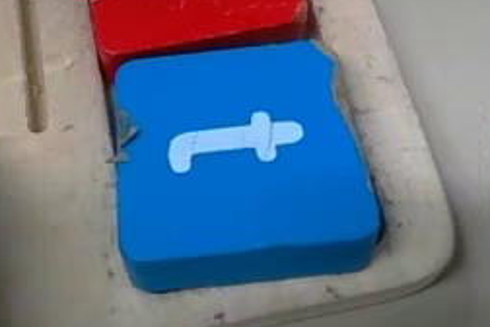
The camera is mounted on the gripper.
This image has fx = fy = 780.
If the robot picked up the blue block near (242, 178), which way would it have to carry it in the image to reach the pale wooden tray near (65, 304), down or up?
down
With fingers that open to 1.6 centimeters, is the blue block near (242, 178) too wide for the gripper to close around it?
yes
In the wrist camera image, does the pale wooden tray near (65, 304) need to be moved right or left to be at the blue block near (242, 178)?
right
